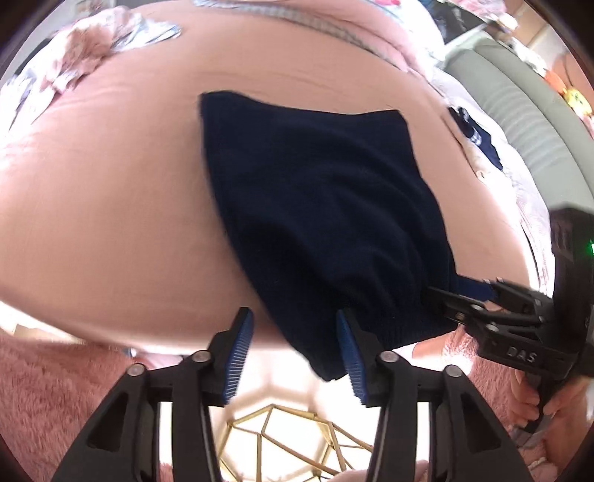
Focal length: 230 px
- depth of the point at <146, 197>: 13.8cm
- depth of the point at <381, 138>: 22.8cm
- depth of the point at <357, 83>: 32.5cm
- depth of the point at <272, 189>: 15.4cm
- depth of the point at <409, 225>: 17.8cm
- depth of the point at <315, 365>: 12.3cm
